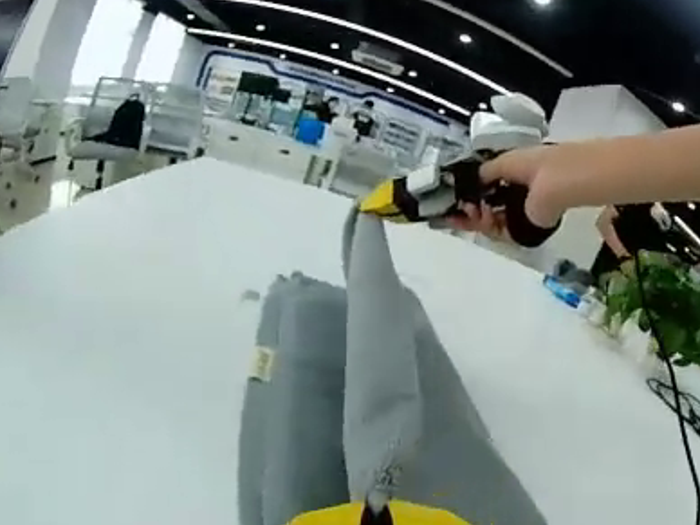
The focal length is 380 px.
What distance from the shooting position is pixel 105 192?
1.822 feet

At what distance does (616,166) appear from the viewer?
216 mm

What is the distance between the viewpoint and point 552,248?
3.094m

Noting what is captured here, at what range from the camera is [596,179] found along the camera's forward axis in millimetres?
228

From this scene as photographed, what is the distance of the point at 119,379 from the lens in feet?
0.705

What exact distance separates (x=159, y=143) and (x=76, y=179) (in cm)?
101.5

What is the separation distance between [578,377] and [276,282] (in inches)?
18.10

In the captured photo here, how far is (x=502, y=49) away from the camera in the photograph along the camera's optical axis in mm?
3978

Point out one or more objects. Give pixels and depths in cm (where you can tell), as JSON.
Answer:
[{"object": "black cable", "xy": [699, 500]}, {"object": "plant", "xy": [675, 302], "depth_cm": 64.3}, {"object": "small tag", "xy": [260, 361], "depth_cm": 29.0}, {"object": "white table", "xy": [44, 377]}, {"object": "grey towel", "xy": [377, 367]}]

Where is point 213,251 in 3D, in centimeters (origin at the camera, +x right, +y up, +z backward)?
(-17.2, 1.8, -46.4)

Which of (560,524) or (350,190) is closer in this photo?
(560,524)

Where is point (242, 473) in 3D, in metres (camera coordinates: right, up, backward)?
(-0.064, -0.115, -0.185)

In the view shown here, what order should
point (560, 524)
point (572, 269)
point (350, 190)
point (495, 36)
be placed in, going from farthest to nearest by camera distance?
point (495, 36), point (350, 190), point (572, 269), point (560, 524)

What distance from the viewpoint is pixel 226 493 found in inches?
6.65

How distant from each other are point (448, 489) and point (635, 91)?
4.420 meters

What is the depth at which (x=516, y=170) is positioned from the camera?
28.6 centimetres

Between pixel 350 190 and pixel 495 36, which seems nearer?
pixel 350 190

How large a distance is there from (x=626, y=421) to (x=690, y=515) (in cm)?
18.7
